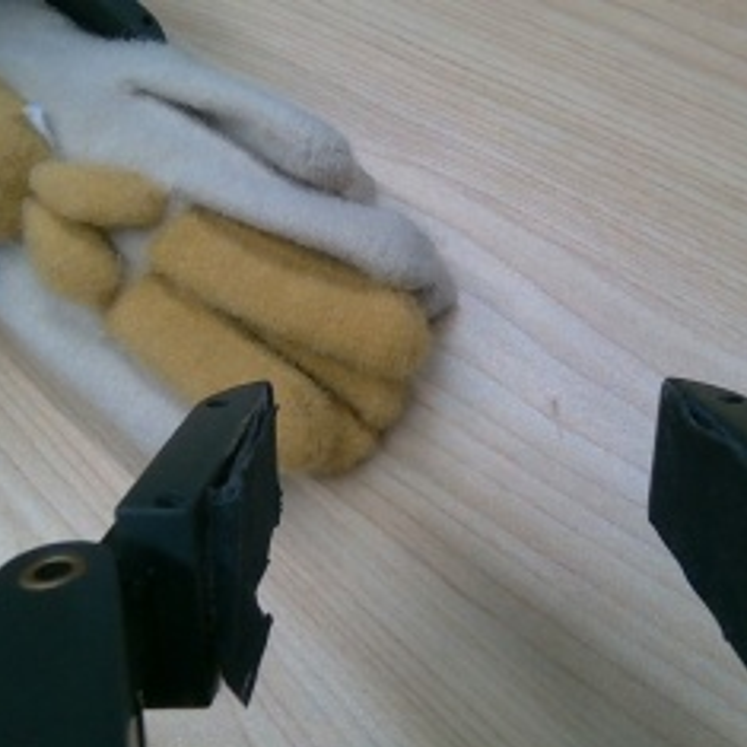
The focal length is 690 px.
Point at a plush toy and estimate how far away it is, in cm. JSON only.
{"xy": [201, 259], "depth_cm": 15.5}
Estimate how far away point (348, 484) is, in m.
0.161
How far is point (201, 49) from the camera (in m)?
0.229
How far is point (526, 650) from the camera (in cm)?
14.2
